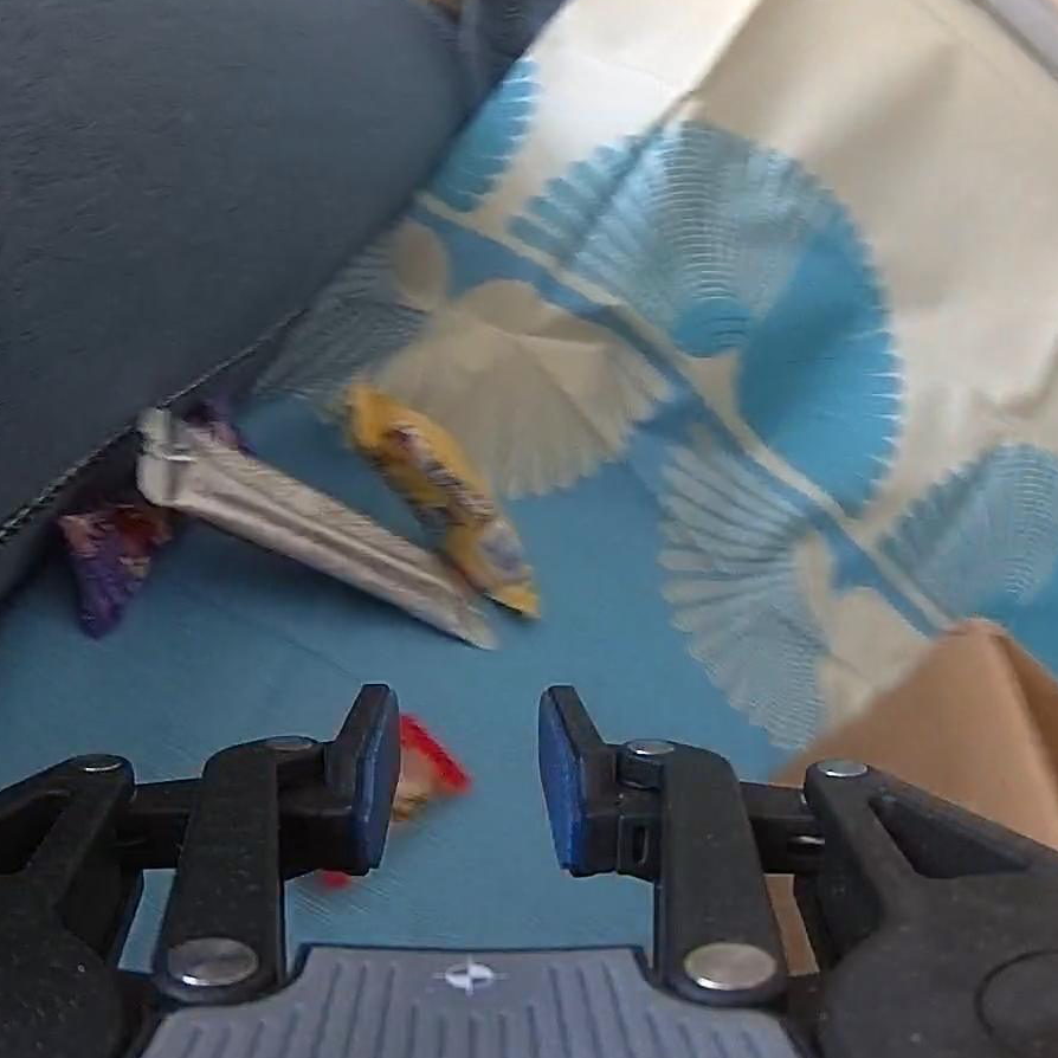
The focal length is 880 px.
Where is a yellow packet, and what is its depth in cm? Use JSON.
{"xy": [414, 453], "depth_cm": 32.7}
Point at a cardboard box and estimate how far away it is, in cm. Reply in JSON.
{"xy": [979, 726], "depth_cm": 26.9}
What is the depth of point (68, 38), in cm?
14.9
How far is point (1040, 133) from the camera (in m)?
0.495
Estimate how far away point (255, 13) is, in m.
0.243
